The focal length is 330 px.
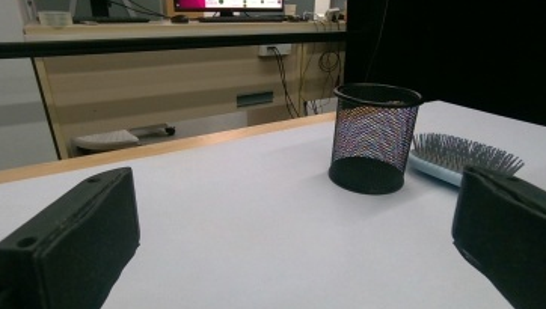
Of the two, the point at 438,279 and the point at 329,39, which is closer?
the point at 438,279

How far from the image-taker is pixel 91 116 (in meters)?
1.31

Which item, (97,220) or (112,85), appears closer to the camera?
(97,220)

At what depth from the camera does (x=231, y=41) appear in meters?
1.18

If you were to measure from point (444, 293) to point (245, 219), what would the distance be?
0.16 meters

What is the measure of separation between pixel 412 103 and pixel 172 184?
0.846 feet

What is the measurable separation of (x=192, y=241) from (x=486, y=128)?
0.51 metres

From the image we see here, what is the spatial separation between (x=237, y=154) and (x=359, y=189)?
0.17 meters

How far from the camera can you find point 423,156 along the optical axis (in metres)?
0.39

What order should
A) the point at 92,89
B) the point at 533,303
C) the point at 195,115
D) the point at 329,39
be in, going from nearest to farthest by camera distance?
1. the point at 533,303
2. the point at 92,89
3. the point at 329,39
4. the point at 195,115

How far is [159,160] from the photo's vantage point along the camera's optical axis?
41.1 cm

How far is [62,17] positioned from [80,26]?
2.42 inches

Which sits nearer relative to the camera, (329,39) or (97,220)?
(97,220)

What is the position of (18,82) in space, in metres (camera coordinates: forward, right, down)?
(1.110, -0.895, -0.255)

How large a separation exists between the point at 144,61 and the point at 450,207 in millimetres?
1303

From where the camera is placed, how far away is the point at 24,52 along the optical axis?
34.03 inches

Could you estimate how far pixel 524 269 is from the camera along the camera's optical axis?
0.229 ft

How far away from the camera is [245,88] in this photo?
1626 mm

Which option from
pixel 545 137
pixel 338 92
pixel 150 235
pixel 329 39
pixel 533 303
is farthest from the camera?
pixel 329 39

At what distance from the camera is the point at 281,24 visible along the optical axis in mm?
1623

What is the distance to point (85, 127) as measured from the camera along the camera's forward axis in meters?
1.31

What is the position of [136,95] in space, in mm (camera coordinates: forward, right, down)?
(1376, -584, -251)

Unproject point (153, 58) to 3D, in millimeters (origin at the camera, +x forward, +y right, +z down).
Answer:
(1346, -501, -402)
